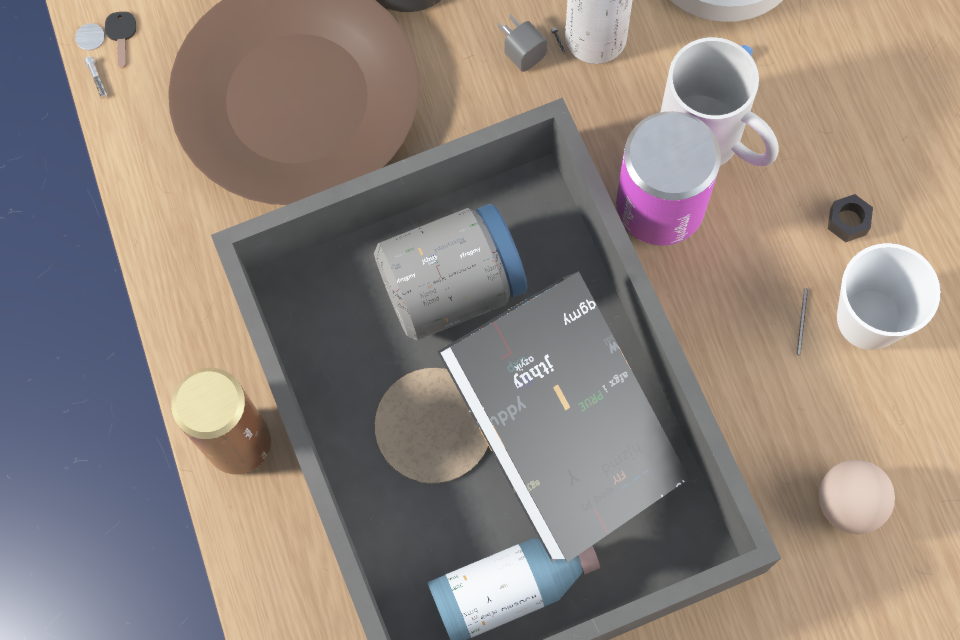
3D distance between the book located at [564, 417] and the can located at [221, 420] (metres)	0.25
more remote of the can located at [221, 420] and the key located at [120, 32]	key
the spot at [867, 523] z-depth (metres)	1.17
front-most of the spot at [39, 197], the book located at [564, 417]	book located at [564, 417]
